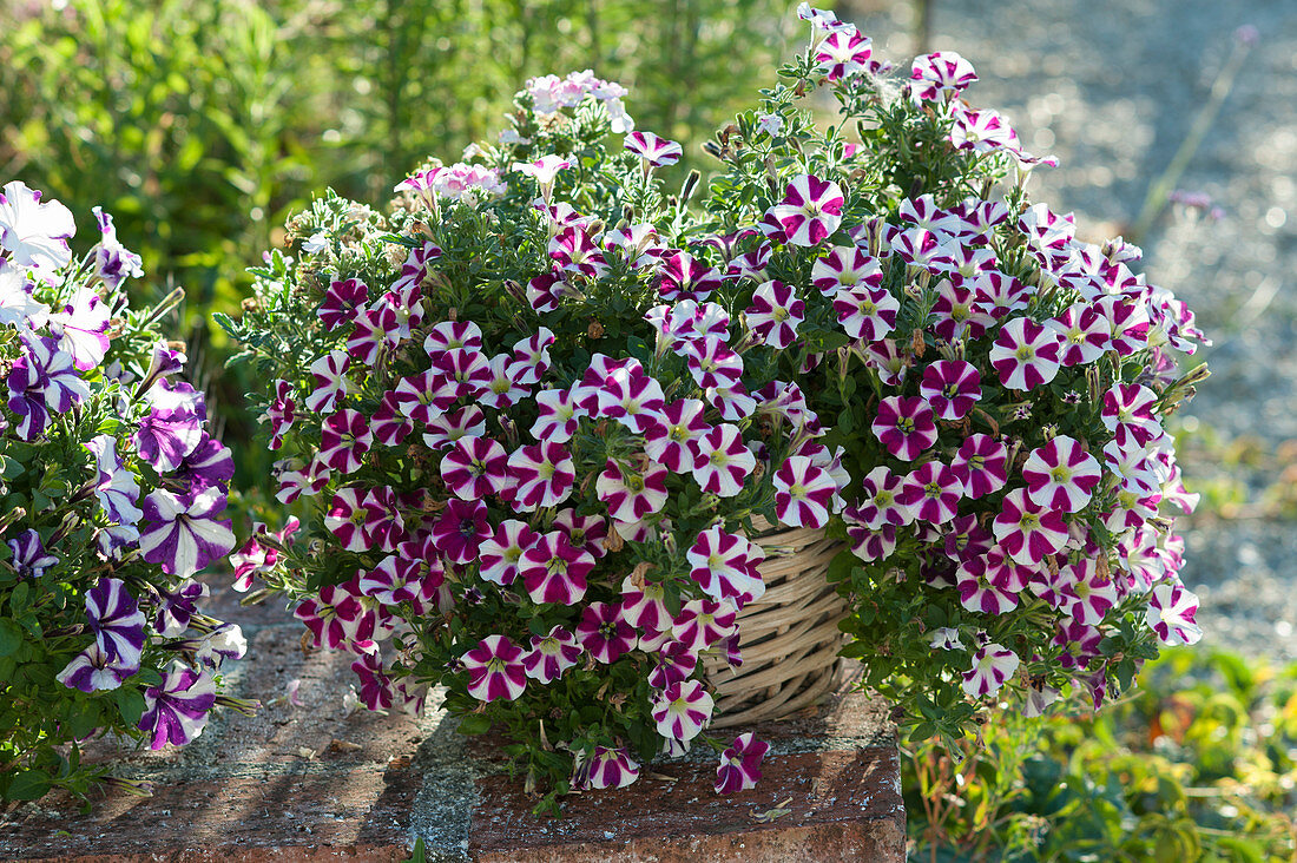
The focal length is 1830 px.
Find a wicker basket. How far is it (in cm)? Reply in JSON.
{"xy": [783, 633], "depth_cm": 128.3}
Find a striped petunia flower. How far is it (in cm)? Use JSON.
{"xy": [178, 706], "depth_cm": 122.2}
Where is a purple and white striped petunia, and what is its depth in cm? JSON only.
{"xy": [184, 531], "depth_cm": 118.3}
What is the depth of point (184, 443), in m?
1.18
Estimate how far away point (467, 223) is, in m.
1.20
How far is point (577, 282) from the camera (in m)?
1.20
